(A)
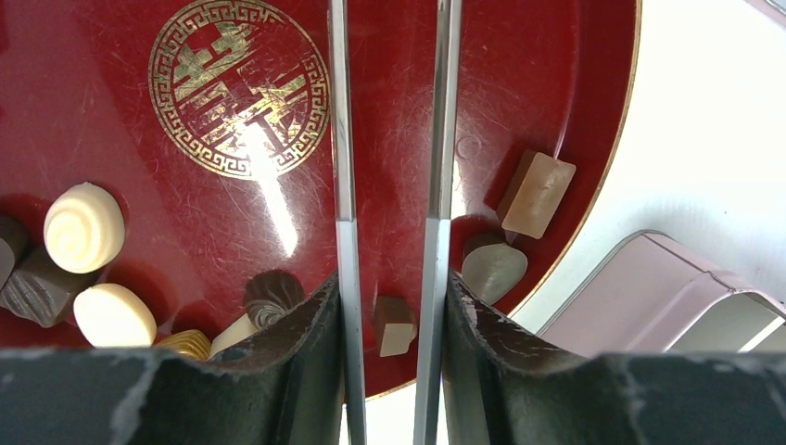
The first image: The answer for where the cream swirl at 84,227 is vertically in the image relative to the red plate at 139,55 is down.
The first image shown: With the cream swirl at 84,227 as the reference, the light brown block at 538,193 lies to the right in the picture.
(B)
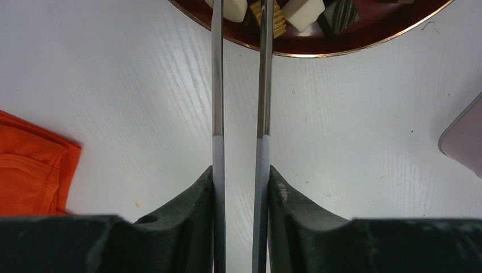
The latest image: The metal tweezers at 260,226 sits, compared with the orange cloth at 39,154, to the right in the photo.
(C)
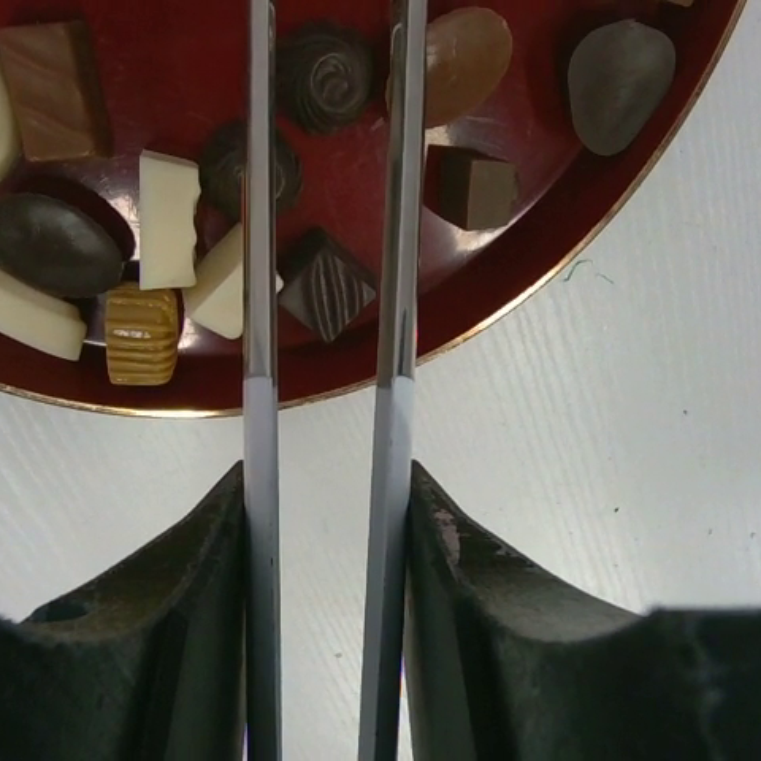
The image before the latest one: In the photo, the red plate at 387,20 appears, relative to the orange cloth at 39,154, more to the right.
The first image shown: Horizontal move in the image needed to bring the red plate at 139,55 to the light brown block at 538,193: right.
